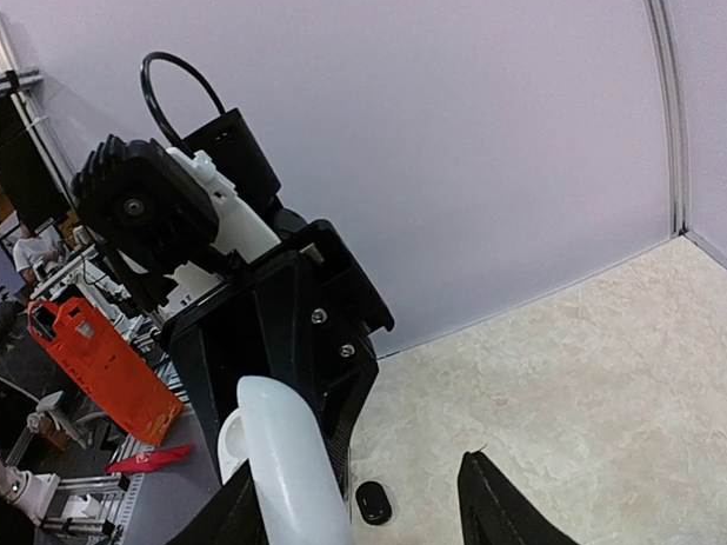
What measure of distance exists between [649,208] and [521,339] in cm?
37.8

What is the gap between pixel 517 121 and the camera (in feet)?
1.82

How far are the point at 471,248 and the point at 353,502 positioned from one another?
0.44m

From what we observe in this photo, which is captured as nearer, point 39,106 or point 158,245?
point 158,245

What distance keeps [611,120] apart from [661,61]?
0.15 m

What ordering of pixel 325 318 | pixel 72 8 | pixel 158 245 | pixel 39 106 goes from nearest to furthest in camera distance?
pixel 158 245, pixel 325 318, pixel 72 8, pixel 39 106

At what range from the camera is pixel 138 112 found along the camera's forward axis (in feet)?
1.71

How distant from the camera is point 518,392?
532mm

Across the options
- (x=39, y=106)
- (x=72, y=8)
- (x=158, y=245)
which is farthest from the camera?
(x=39, y=106)

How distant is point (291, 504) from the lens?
7.4 cm

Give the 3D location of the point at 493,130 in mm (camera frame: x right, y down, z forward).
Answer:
(198, -215, 562)

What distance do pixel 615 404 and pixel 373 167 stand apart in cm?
48.4

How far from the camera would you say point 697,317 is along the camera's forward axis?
1.529ft

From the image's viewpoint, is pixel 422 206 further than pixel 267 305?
Yes

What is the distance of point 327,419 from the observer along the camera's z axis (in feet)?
0.45

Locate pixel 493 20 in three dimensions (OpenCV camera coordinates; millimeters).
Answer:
(187, -360, 477)

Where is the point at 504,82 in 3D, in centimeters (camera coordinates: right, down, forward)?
(20.9, -28.0, 52.5)

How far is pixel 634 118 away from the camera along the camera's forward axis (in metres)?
0.55

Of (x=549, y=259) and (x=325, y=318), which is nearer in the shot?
(x=325, y=318)

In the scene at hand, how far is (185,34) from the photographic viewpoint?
468mm

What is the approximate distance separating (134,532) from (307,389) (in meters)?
0.73

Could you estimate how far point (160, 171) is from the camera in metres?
0.12

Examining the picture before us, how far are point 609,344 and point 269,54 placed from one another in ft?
2.12
